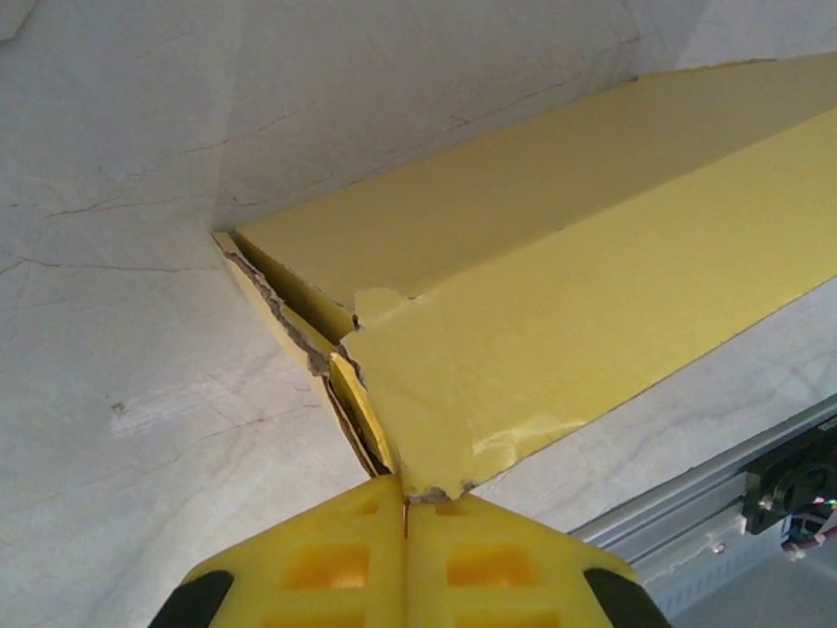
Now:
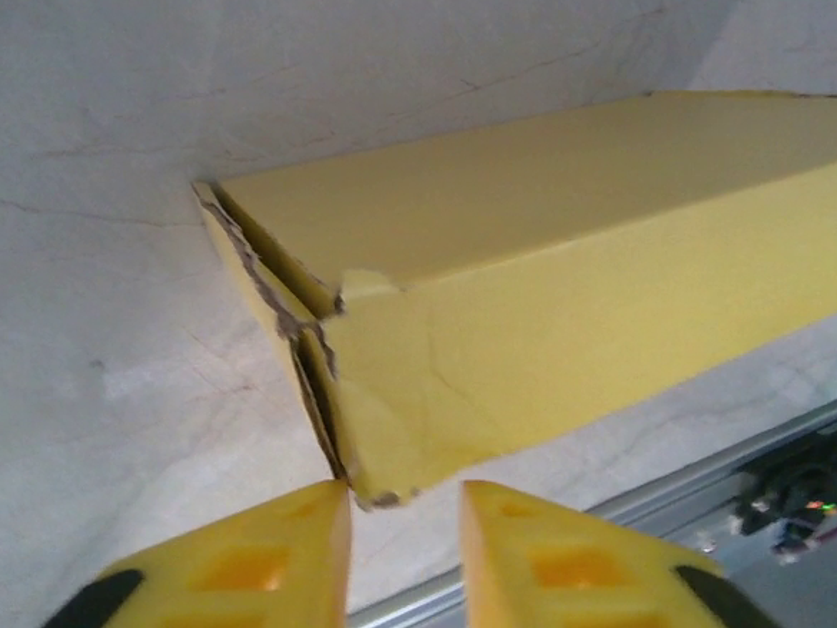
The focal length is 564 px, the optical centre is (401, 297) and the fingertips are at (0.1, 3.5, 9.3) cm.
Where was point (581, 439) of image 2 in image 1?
[585, 450]
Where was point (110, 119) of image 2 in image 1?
[124, 176]
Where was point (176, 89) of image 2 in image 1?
[184, 143]
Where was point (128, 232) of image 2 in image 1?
[143, 280]
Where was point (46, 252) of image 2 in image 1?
[67, 303]
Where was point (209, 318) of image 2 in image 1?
[223, 356]
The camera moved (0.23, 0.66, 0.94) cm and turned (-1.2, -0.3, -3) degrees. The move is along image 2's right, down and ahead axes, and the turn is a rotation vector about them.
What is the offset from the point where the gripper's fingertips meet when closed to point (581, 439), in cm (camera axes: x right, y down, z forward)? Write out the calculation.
Match in image 1: (585, 450)
Lens distortion: small
With the camera's turn undone = (585, 450) rotated by (1.2, 0.3, 3) degrees = (579, 447)
Parallax in y = 447 - 439 = 8 px, too small to triangulate
Depth ≈ 32.2 cm
Right of the camera ≈ 10.4 cm
Down from the camera ≈ 8.2 cm
From the fingertips = (right, down, depth) - fingertips = (10.4, 8.2, 32.2) - (0.1, 3.5, 9.3) = (10.3, 4.7, 22.9) cm
Is that point where the fingertips would close? no
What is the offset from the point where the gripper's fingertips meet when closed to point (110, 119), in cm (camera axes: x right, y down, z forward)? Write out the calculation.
Match in image 1: (124, 176)
Lens distortion: small
With the camera's turn undone = (124, 176) rotated by (1.2, 0.3, 3) degrees = (133, 150)
Parallax in y = 150 - 119 = 31 px
Pixels from centre = 150 - 297 = -147 px
Depth = (focal length × move down - pixels from centre × move ahead) / parallax = (564 × 0.66 - (-147) × 0.94) / 31 = (372.24 - (-138.18)) / 31 = 510.42 / 31 = 16.5 cm
Right of the camera = (x - centre x) × depth / focal length = (110 - 401) × 16.5 / 564 = -8.5 cm
Down from the camera = (y - centre y) × depth / focal length = (119 - 297) × 16.5 / 564 = -5.2 cm
From the fingertips = (right, down, depth) - fingertips = (-8.5, -5.2, 16.5) - (0.1, 3.5, 9.3) = (-8.6, -8.7, 7.2) cm
Is that point where the fingertips would close? no
